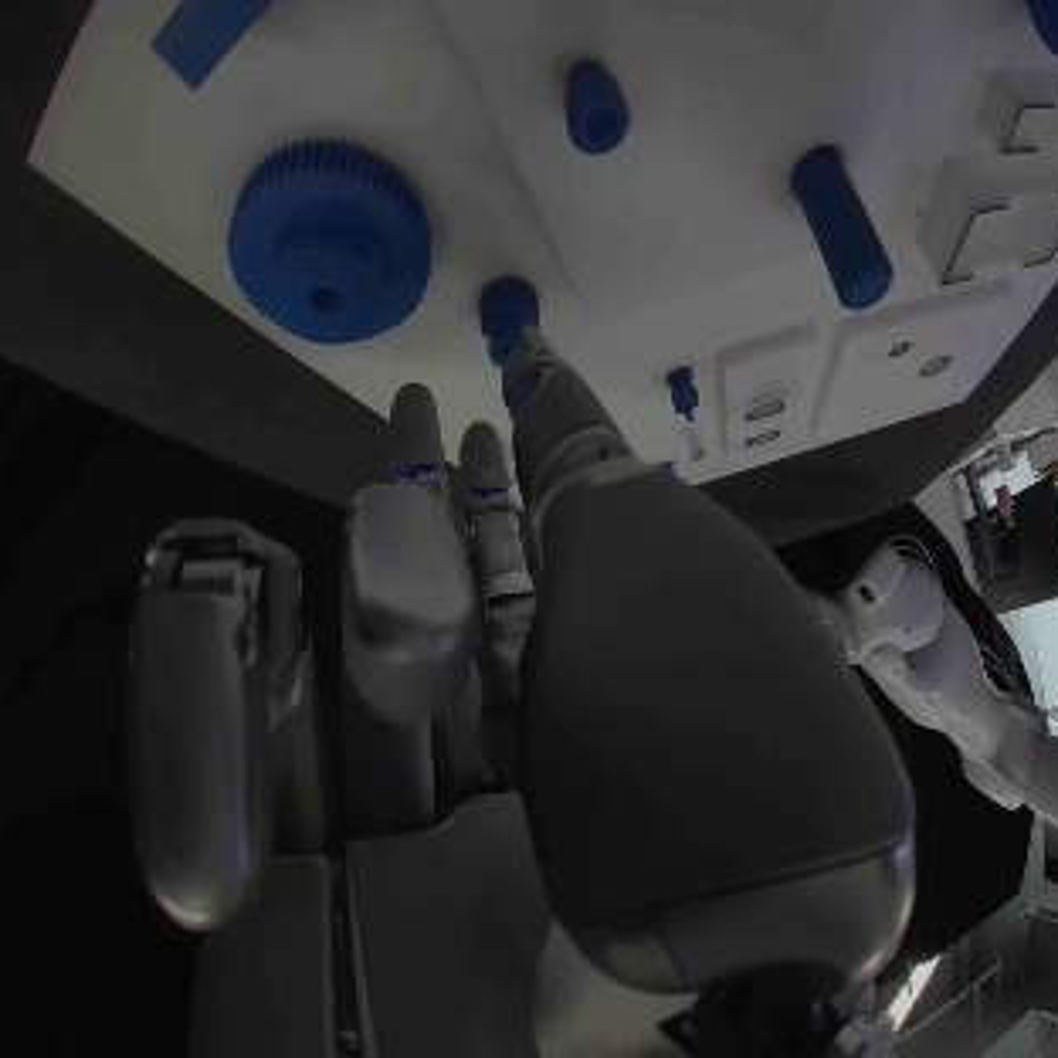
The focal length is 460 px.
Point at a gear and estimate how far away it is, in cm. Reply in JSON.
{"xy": [327, 235], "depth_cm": 10.1}
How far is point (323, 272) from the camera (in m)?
0.107
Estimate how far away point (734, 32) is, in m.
0.075
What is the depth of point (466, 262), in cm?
14.2
